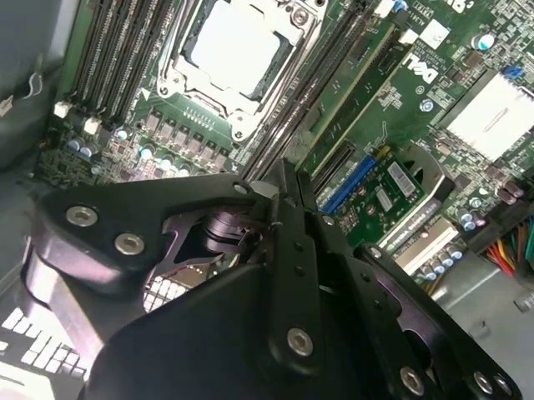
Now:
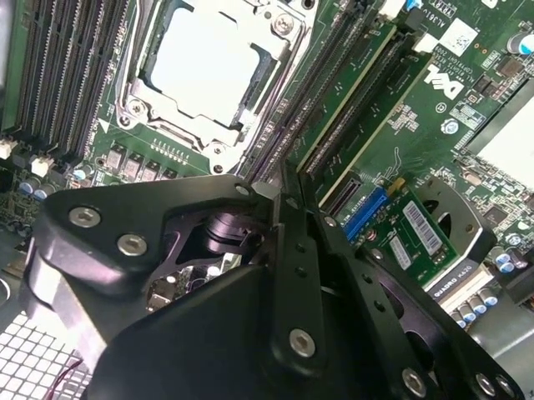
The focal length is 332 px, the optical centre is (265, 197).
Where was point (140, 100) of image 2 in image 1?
[180, 73]
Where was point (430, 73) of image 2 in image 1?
[412, 62]
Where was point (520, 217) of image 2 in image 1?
[481, 184]
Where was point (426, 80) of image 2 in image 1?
[409, 67]
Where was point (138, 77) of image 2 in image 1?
[179, 54]
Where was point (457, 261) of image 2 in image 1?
[426, 199]
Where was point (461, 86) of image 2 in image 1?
[436, 73]
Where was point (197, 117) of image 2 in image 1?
[225, 90]
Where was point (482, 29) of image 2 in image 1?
[453, 29]
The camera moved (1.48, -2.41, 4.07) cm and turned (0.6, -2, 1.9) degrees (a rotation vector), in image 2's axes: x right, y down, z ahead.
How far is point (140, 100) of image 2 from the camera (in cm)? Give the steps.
Match in image 1: (180, 73)
Lens distortion: small
Corrected for the turn = (180, 73) rotated by (-0.6, 2, -1.9) degrees = (189, 81)
Disparity in x = 189 − 140 = 49 px
Pixels from centre = 189 − 265 = -76 px
Depth = (focal length × move right − pixels from centre × move ahead) / disparity = (332 × 1.48 − (-76) × 4.07) / 49 = (491.36 − (-309.32)) / 49 = 800.68 / 49 = 16.3 cm
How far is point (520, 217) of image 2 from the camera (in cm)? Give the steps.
Match in image 1: (481, 184)
Lens distortion: small
Corrected for the turn = (481, 184) rotated by (-0.6, 2, -1.9) degrees = (497, 180)
Disparity in y = 180 − 217 = -37 px
Pixels from centre = 180 − 197 = -17 px
Depth = (focal length × move down − pixels from centre × move ahead) / disparity = (332 × (-2.41) − (-17) × 4.07) / (-37) = (-800.12 − (-69.19)) / (-37) = -730.93 / (-37) = 19.8 cm
